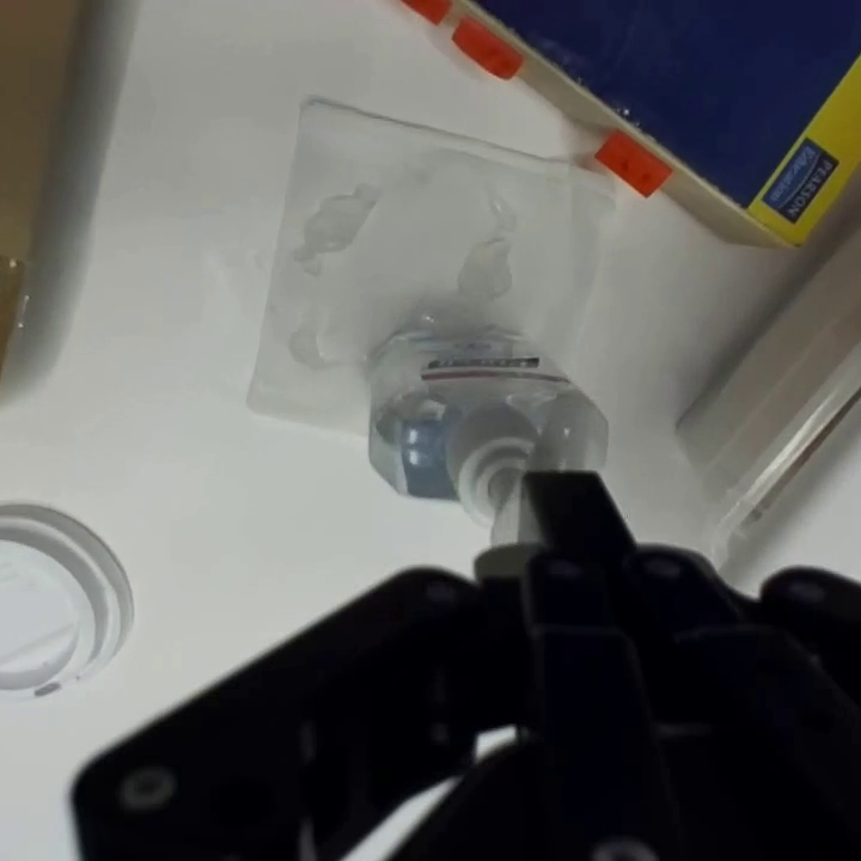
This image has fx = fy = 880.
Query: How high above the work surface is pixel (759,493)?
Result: 110 millimetres
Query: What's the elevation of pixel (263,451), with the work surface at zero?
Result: 0 millimetres
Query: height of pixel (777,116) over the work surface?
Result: 39 millimetres
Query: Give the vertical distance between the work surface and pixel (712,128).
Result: 39 millimetres
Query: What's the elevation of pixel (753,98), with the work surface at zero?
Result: 39 millimetres
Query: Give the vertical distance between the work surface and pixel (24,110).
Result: 43 millimetres
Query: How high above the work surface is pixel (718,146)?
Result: 39 millimetres
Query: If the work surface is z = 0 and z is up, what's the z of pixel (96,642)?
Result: 16 millimetres
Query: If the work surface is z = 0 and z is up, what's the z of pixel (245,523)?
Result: 0 millimetres
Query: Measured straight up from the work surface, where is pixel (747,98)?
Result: 39 millimetres
